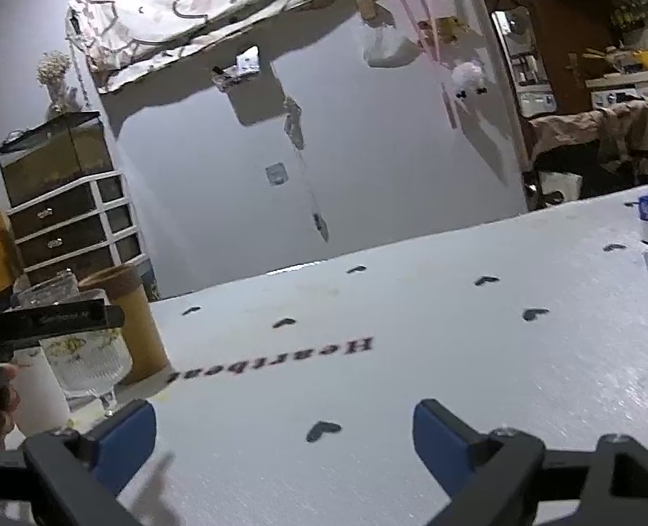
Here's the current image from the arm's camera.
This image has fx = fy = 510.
1. How far does the point at (369, 36) lie from the point of view of this shot, in feet?
4.2
2. How far does the point at (283, 259) lie from the point of view of this shot, in feet?
4.9
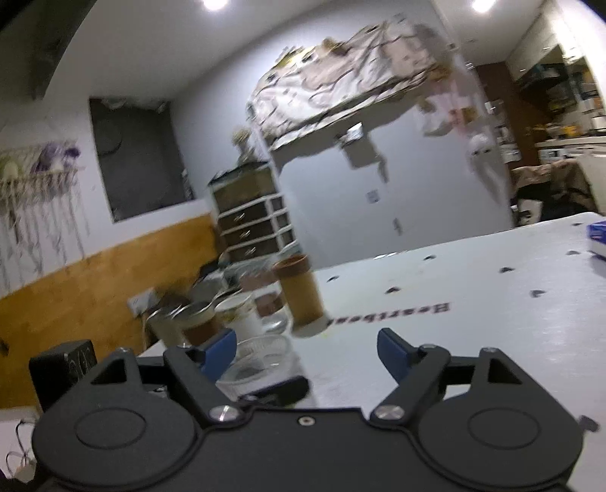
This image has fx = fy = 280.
3. How far does the point at (461, 162) lie from the point of view of this shot, in feet?
3.6
4. How far does the point at (173, 178) lie from the point of view of this shot, in feet?
5.4
